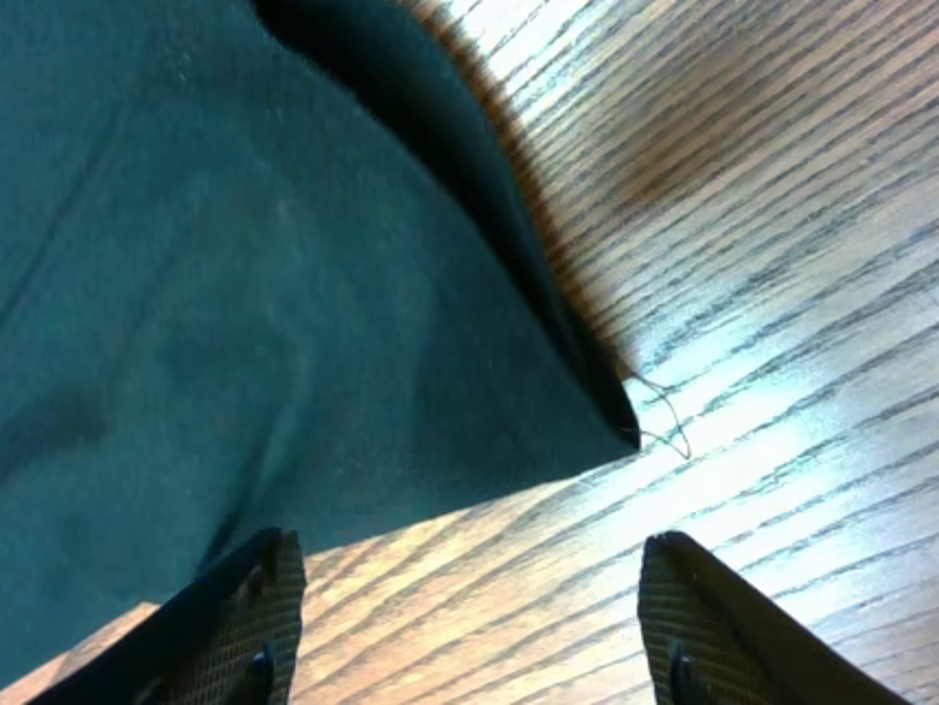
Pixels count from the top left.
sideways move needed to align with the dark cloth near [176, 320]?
Left by 6.6 centimetres.
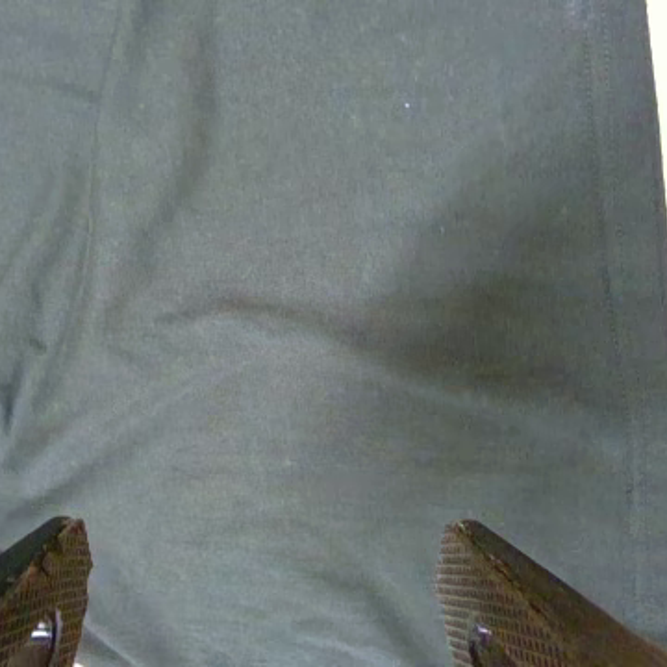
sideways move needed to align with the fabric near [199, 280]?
Left by 3.1 centimetres.
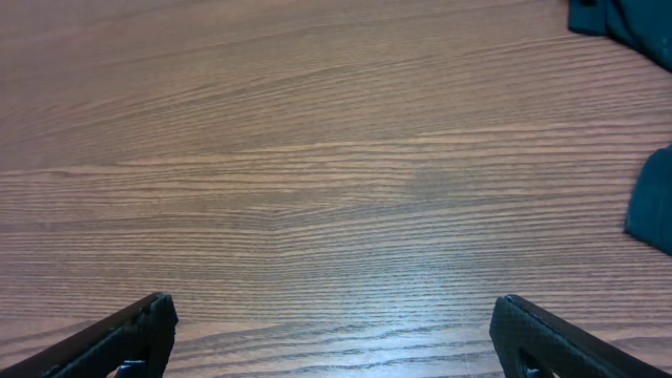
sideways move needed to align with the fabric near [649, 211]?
Right by 20.7 centimetres.
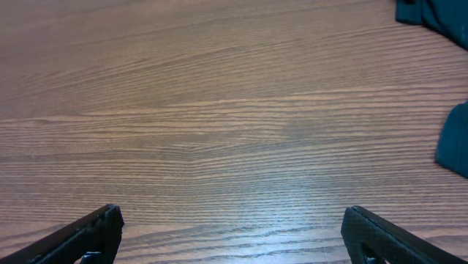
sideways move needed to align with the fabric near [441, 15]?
Right by 27.1 centimetres.
